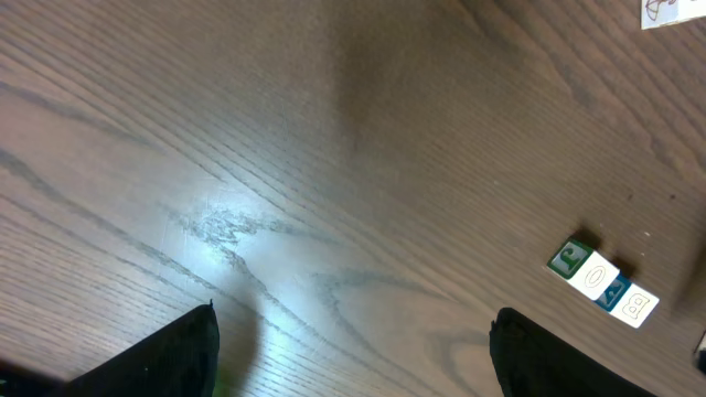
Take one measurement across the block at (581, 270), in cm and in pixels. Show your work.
True size ≈ 3.0 cm
Edge pixels: (571, 284), (596, 251)
Size in pixels = √((596 - 571)² + (284 - 251)²) = 41 px
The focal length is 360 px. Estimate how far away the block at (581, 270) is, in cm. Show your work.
Depth = focal length × true size / size in pixels = 360 × 3.0 / 41 = 26.3 cm
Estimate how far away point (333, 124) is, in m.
0.252
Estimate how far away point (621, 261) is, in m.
0.301
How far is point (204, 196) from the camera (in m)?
0.254
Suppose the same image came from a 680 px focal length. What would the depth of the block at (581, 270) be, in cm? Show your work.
Depth = focal length × true size / size in pixels = 680 × 3.0 / 41 = 49.8 cm
